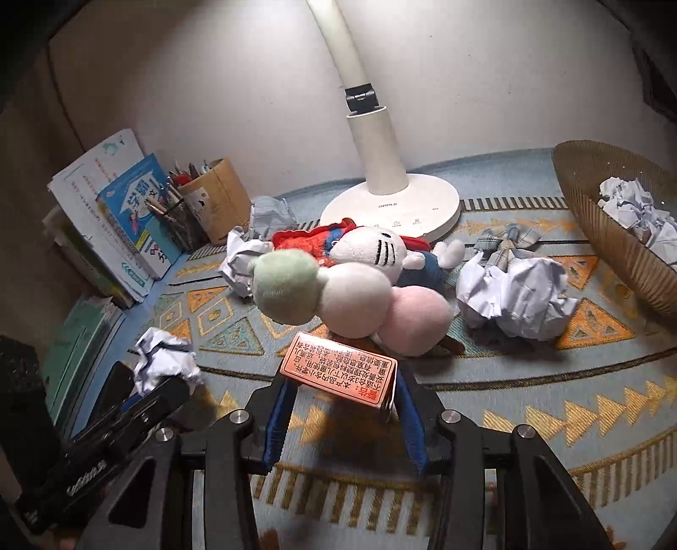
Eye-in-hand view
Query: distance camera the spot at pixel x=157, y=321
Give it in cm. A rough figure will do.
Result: Depth: 30 centimetres.
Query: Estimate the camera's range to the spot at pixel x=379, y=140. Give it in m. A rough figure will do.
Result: Looks like 0.23 metres.
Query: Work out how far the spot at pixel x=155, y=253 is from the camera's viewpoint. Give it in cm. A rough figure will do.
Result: Depth: 38 centimetres.
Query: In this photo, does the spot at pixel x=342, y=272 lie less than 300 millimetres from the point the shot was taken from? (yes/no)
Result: Yes.
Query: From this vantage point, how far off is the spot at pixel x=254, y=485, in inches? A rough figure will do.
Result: 5 inches or so.
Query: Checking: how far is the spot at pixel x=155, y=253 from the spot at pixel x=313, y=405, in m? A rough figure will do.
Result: My estimate is 0.42 metres.
